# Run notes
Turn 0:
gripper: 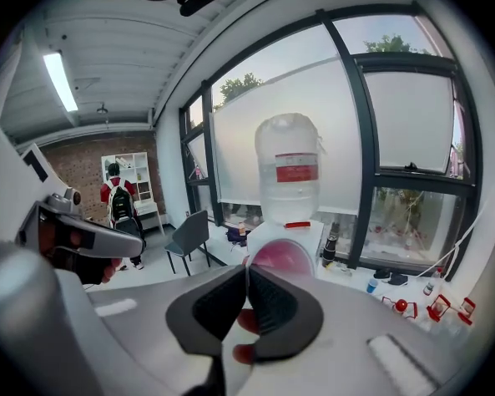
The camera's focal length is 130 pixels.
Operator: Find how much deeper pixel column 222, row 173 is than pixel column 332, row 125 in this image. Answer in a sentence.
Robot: The difference in camera distance, pixel column 222, row 173 minus pixel column 332, row 125, is 90.8 cm.
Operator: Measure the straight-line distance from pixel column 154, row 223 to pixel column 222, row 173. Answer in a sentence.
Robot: The distance separating pixel column 154, row 223 and pixel column 222, row 173 is roughly 231.5 cm.
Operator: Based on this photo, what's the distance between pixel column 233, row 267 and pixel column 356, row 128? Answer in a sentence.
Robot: The real-world distance between pixel column 233, row 267 and pixel column 356, row 128 is approximately 105.4 cm.
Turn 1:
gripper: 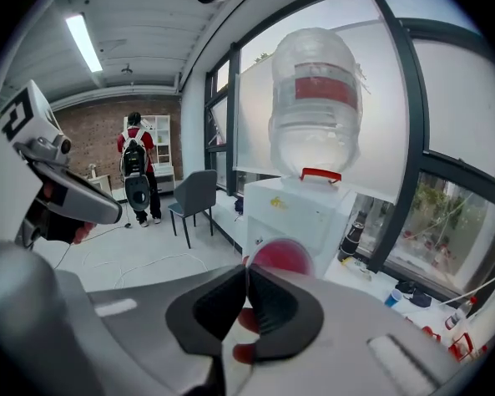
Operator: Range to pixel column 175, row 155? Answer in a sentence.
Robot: The camera sees pixel column 175, row 155 at a depth of 275.8 cm.
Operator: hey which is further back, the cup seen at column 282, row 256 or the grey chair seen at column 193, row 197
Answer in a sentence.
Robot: Of the cup seen at column 282, row 256 and the grey chair seen at column 193, row 197, the more remote from the camera is the grey chair.
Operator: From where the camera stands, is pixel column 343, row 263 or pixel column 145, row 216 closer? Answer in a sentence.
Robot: In this photo, of pixel column 343, row 263 and pixel column 145, row 216, the one closer to the camera is pixel column 343, row 263.
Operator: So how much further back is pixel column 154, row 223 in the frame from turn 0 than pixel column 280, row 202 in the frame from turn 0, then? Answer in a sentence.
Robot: The depth of pixel column 154, row 223 in the frame from turn 0 minus the depth of pixel column 280, row 202 in the frame from turn 0 comes out to 214.1 cm.
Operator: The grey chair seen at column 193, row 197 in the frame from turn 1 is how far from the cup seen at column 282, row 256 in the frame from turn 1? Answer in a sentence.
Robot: A string stretched from the cup seen at column 282, row 256 in the frame from turn 1 to the grey chair seen at column 193, row 197 in the frame from turn 1 would measure 104.6 cm.
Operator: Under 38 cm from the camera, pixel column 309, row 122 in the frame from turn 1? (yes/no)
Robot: Yes
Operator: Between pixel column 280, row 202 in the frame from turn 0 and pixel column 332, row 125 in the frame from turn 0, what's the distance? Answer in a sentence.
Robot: Pixel column 280, row 202 in the frame from turn 0 and pixel column 332, row 125 in the frame from turn 0 are 77.4 cm apart.
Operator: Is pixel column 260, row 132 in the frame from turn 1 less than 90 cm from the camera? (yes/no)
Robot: No
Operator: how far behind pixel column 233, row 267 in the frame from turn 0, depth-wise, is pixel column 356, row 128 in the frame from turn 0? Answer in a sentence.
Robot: Pixel column 356, row 128 in the frame from turn 0 is more remote from the camera than pixel column 233, row 267 in the frame from turn 0 by 53.4 cm.
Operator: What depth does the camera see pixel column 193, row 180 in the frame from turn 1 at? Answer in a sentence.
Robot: Seen from the camera, pixel column 193, row 180 in the frame from turn 1 lies at a depth of 95.4 cm.
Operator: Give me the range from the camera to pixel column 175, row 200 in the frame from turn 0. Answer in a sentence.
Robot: Pixel column 175, row 200 in the frame from turn 0 has a depth from the camera of 218.1 cm.
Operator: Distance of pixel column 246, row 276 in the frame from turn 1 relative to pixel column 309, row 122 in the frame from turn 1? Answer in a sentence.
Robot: Between pixel column 309, row 122 in the frame from turn 1 and pixel column 246, row 276 in the frame from turn 1, the distance is 31.5 cm.
